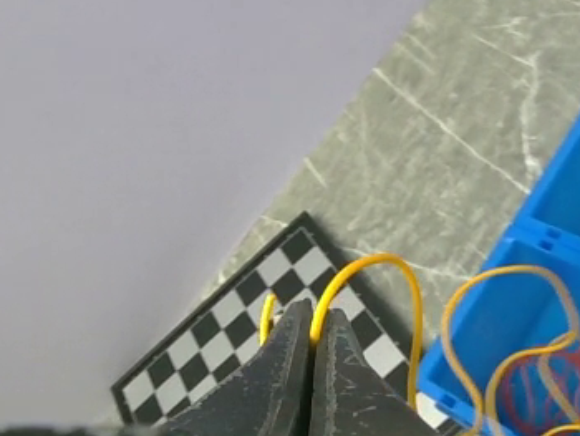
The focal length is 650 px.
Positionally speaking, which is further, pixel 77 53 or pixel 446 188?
pixel 446 188

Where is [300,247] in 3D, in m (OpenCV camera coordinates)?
(0.013, 0.034, 0.739)

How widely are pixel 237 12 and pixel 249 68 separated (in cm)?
6.4

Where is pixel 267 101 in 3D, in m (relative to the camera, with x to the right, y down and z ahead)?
(-0.025, -0.136, 0.771)

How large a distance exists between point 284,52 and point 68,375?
44.3 cm

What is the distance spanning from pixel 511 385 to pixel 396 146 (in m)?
0.319

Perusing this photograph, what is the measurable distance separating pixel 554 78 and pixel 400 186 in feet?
0.675

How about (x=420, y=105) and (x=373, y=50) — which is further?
(x=373, y=50)

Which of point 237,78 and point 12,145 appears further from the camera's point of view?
point 237,78

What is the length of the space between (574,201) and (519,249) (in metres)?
0.083

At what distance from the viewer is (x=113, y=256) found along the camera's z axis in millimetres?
727

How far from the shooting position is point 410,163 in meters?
0.739

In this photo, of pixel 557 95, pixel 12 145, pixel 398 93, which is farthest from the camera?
pixel 398 93

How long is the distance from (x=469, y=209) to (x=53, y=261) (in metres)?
0.433

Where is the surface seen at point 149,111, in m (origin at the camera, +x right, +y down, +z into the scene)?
(-0.143, -0.109, 0.687)

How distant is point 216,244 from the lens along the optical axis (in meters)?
0.806

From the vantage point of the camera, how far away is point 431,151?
731 mm

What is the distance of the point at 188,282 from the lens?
80.4 centimetres

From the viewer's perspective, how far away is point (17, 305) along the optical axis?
0.682 meters

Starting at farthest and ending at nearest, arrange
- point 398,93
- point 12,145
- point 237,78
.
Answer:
point 398,93, point 237,78, point 12,145

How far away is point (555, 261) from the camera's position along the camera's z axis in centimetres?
48.8

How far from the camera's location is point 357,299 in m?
0.667

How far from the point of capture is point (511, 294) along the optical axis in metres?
0.531
